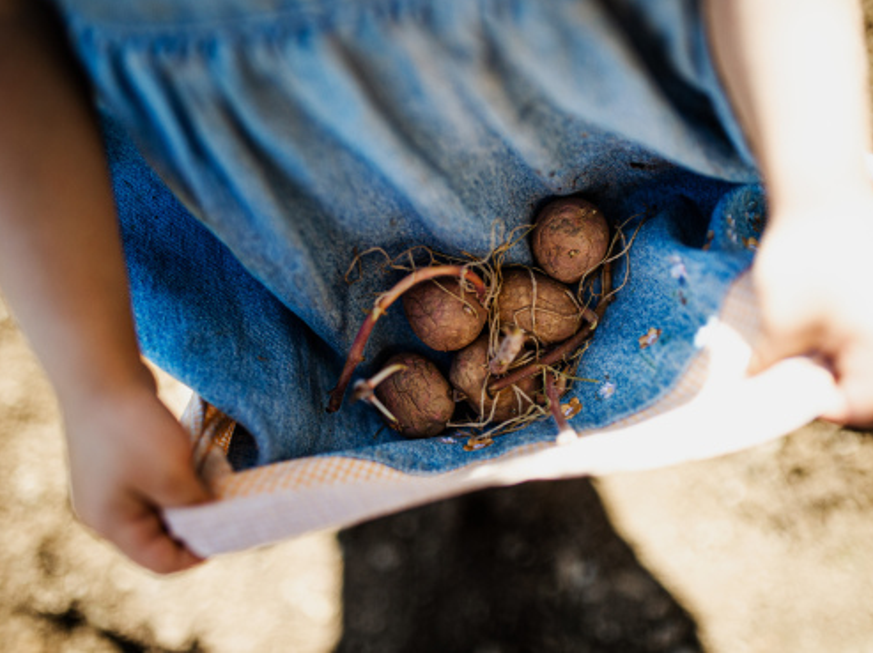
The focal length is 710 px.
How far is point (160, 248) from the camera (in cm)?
22.1
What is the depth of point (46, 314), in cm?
17.0
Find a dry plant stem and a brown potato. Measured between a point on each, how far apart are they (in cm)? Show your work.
Dry plant stem: at (383, 308), depth ≈ 22.1 cm
Brown potato: at (475, 381), depth ≈ 25.0 cm
Difference in the image plane ≈ 3.9 cm
Depth difference = 25.0 - 22.1 = 2.9 cm
Distance = sqrt(difference in the image plane^2 + depth difference^2) = sqrt(3.9^2 + 2.9^2) = 4.9 cm
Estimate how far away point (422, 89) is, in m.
0.178
